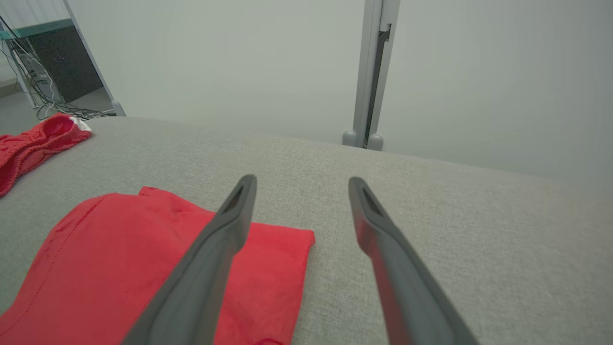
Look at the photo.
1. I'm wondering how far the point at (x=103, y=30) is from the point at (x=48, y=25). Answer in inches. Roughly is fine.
approximately 50 inches
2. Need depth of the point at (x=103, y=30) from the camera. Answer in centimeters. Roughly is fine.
approximately 74 centimeters
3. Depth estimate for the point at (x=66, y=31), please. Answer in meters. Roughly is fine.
approximately 1.53 meters
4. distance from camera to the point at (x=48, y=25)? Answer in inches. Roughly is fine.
approximately 54 inches
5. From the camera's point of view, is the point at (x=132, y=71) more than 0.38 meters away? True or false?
true
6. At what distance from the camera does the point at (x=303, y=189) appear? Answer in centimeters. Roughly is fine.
approximately 28 centimeters
